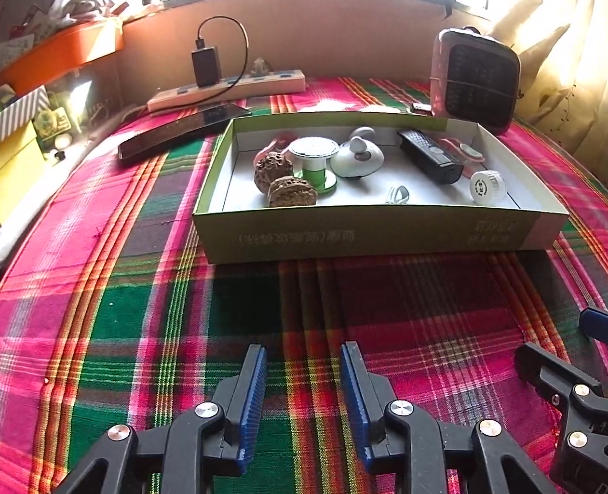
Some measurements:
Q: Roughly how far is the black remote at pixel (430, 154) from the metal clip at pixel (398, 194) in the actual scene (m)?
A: 0.047 m.
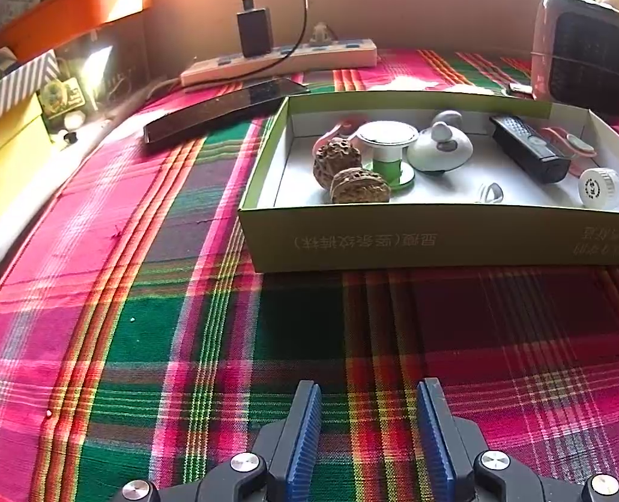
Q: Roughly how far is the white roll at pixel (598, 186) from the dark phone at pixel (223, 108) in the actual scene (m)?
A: 0.306 m.
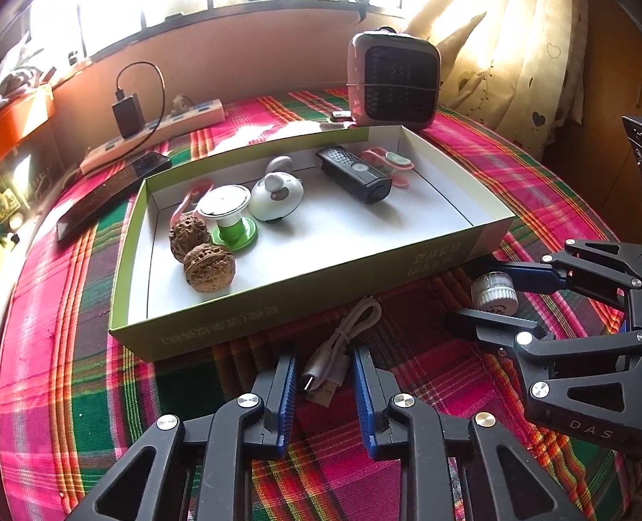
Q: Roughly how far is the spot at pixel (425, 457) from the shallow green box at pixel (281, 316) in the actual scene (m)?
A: 0.089 m.
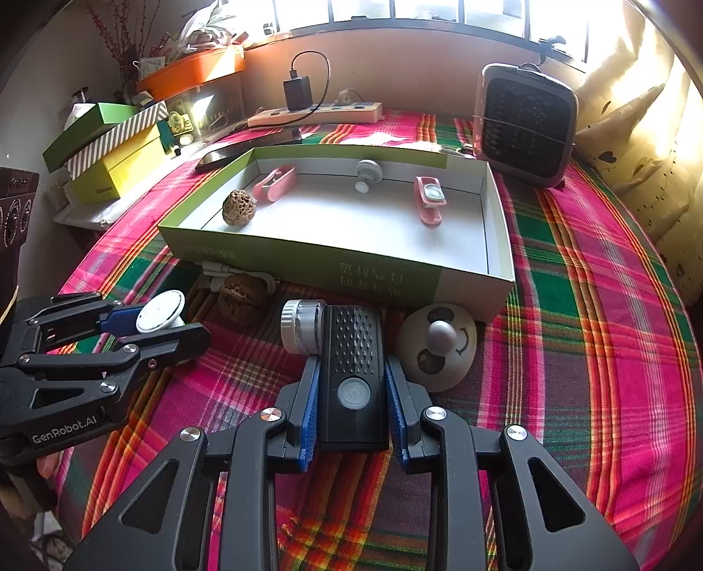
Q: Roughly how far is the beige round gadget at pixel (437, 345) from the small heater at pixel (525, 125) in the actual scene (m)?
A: 0.255 m.
